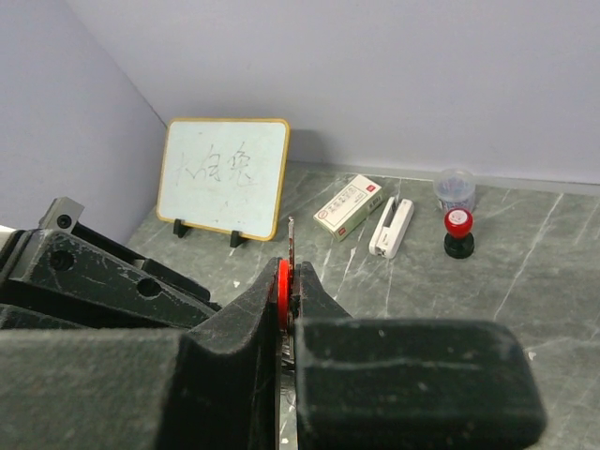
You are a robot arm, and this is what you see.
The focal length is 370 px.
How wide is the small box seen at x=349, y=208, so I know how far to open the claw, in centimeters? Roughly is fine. 6 cm
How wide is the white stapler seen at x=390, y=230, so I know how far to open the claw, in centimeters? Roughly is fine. 4 cm
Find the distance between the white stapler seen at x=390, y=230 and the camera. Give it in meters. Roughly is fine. 0.56 m
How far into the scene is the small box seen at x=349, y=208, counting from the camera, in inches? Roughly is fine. 24 in
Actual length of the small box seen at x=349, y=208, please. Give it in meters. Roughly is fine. 0.11 m
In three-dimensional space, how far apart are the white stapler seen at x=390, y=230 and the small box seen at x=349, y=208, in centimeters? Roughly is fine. 8 cm
